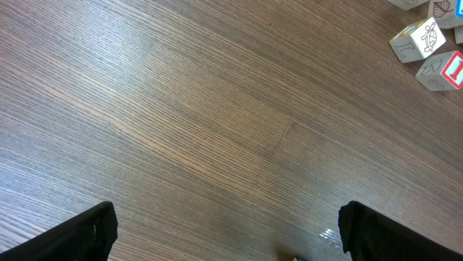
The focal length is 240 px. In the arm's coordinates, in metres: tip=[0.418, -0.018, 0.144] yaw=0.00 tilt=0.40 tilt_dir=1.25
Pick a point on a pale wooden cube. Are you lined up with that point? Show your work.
Pale wooden cube: at (439, 75)
Where the gripper would land: (212, 151)
Offset right in the image: about 0.239 m
Offset up in the image: about 0.082 m
Image right, in the arm's axes = (cos(yaw), sin(yaw)) = (cos(0.00), sin(0.00)) = (1.000, 0.000)
Image up, in the arm's axes = (-sin(yaw), cos(yaw)) = (0.000, 1.000)
Move = offset right * image right + offset up * image up = 0.239 * (1.000, 0.000) + 0.082 * (0.000, 1.000) = (0.239, 0.082) m
Target = tip + move = (0.418, -0.018) + (0.239, 0.082) = (0.657, 0.064) m
Distance to move = sqrt(0.239^2 + 0.082^2) = 0.253 m
Lined up (within 0.02 m)? 0.253 >= 0.02, so no
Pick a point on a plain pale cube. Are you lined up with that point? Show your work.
Plain pale cube: at (420, 38)
Where the gripper would land: (212, 151)
Offset right in the image: about 0.209 m
Offset up in the image: about 0.117 m
Image right, in the arm's axes = (cos(yaw), sin(yaw)) = (cos(0.00), sin(0.00)) = (1.000, 0.000)
Image up, in the arm's axes = (-sin(yaw), cos(yaw)) = (0.000, 1.000)
Move = offset right * image right + offset up * image up = 0.209 * (1.000, 0.000) + 0.117 * (0.000, 1.000) = (0.209, 0.117) m
Target = tip + move = (0.418, -0.018) + (0.209, 0.117) = (0.627, 0.099) m
Distance to move = sqrt(0.209^2 + 0.117^2) = 0.240 m
Lined up (within 0.02 m)? 0.240 >= 0.02, so no
